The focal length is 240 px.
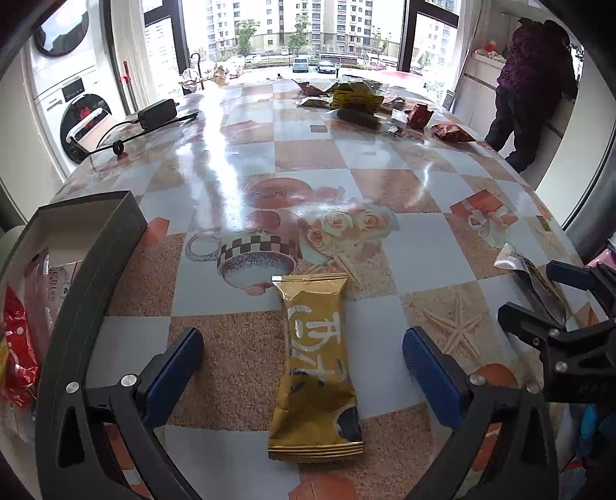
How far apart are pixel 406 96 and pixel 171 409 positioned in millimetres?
602

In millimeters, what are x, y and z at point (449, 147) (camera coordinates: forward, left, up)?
(244, -197, 154)

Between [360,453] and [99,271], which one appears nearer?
[360,453]

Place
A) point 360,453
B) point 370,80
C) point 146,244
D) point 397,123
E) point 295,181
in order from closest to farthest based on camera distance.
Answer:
point 360,453, point 146,244, point 295,181, point 397,123, point 370,80

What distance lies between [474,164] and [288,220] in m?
0.258

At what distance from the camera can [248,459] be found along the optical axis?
76 mm

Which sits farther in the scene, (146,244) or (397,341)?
(146,244)

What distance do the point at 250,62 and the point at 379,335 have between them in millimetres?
2834

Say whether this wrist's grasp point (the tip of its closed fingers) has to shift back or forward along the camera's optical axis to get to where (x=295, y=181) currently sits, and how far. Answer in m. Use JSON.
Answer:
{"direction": "forward", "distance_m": 0.053}

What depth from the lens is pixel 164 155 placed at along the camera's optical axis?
9.02 inches

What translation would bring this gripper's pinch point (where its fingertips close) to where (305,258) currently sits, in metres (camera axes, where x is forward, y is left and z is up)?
(0.009, -0.002, 0.037)

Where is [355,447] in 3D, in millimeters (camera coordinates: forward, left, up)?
(72, -21, -74)

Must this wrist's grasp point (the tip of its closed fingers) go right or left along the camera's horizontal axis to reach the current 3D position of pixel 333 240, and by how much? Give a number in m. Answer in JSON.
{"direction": "right", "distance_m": 0.020}

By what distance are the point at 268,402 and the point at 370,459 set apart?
0.180ft

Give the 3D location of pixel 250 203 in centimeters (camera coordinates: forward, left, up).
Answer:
(16.8, 3.8, 4.4)

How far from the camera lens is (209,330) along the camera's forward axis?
0.113 m

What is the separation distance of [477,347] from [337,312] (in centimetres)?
9.0

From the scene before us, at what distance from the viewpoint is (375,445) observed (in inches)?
3.13

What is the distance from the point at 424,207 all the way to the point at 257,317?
15.0cm

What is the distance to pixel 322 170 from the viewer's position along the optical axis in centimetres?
19.4

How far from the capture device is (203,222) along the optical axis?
15.8 centimetres

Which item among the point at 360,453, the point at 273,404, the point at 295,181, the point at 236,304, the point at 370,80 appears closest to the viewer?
the point at 360,453

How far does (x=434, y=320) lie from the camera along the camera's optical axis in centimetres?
11.5

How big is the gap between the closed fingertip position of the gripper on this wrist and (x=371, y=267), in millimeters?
52

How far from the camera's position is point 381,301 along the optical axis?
0.402 feet

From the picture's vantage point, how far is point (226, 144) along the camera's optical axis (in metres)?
0.230

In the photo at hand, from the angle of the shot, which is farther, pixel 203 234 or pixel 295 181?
pixel 295 181
